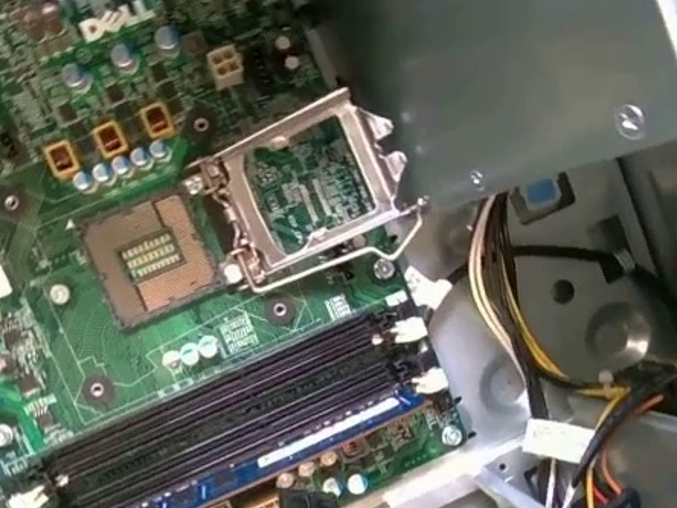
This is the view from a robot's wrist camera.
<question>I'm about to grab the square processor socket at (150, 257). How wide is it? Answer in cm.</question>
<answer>About 3.9 cm across.</answer>
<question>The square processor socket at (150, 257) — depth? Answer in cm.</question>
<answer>22.5 cm from the camera.</answer>
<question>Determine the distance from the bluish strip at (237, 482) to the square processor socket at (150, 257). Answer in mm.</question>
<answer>I get 88 mm.</answer>
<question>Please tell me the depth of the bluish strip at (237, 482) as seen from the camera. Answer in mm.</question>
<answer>Estimated at 207 mm.</answer>
